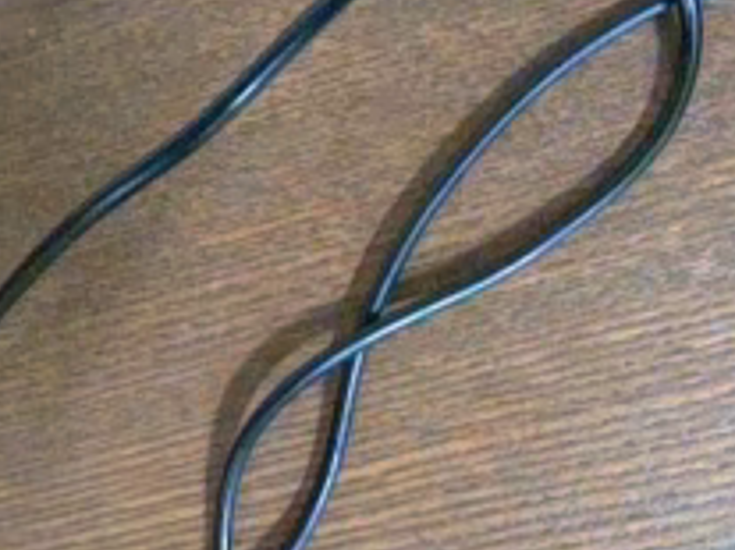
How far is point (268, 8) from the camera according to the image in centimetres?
21.1

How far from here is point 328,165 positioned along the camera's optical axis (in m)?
0.210

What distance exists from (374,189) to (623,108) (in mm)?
44

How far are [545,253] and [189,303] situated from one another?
63 mm

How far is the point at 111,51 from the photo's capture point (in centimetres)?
21.3

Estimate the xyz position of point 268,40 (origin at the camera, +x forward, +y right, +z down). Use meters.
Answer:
(0.211, -0.019, -0.043)

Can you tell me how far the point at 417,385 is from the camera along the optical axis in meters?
0.207

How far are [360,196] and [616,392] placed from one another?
5.5 centimetres

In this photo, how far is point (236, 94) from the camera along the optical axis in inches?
8.29

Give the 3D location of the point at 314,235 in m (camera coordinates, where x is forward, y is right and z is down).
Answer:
(0.209, -0.010, -0.007)

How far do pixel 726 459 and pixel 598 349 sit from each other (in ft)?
0.090

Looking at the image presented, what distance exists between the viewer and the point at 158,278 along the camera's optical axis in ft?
0.691

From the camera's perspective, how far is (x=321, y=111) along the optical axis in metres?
0.210

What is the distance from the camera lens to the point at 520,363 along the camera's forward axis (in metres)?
0.206

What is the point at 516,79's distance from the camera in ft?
0.683

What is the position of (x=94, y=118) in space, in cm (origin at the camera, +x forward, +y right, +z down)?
(21.3, -5.2, -2.9)

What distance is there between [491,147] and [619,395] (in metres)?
0.048

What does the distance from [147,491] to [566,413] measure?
0.076m
